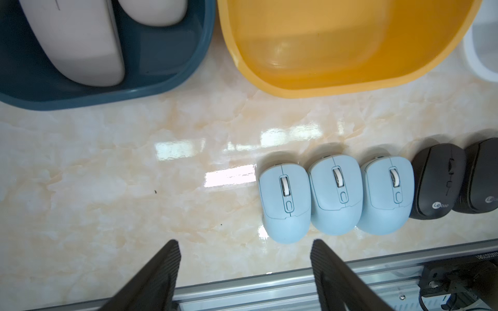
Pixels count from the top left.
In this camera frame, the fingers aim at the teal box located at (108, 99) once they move up.
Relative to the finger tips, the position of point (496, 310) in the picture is lower.
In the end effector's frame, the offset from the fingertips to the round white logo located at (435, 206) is 23.0 cm to the right, 6.3 cm down and 9.9 cm forward.
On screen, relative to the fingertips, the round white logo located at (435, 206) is higher.
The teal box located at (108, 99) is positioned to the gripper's left.
